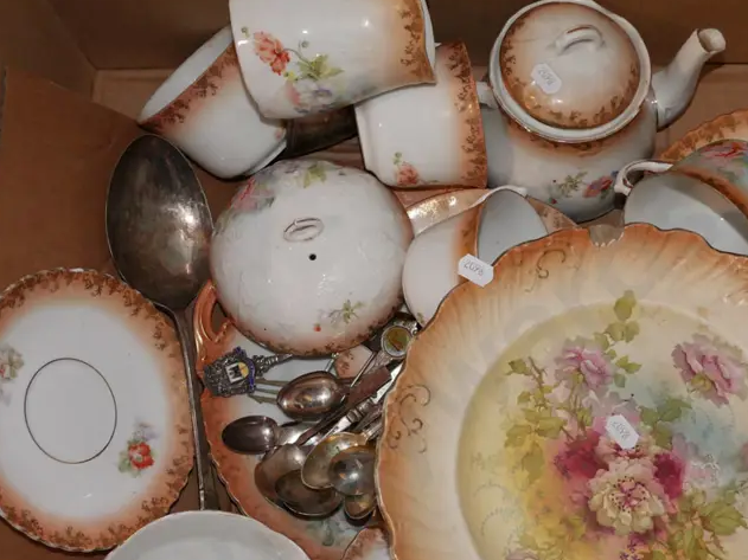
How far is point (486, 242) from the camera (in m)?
0.628
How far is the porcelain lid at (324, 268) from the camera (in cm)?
67.2
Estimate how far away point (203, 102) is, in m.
0.650
